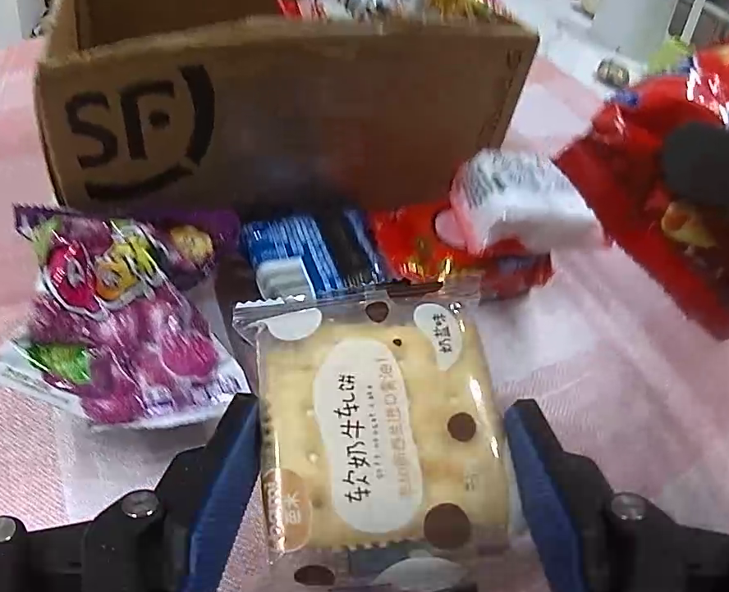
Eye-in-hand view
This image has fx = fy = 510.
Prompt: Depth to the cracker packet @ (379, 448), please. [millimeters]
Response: ~115 millimeters

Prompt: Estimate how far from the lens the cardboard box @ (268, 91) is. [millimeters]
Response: ~209 millimeters

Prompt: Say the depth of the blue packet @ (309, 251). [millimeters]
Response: ~257 millimeters

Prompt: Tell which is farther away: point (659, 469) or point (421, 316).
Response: point (659, 469)

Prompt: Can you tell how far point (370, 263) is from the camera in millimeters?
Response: ~261 millimeters

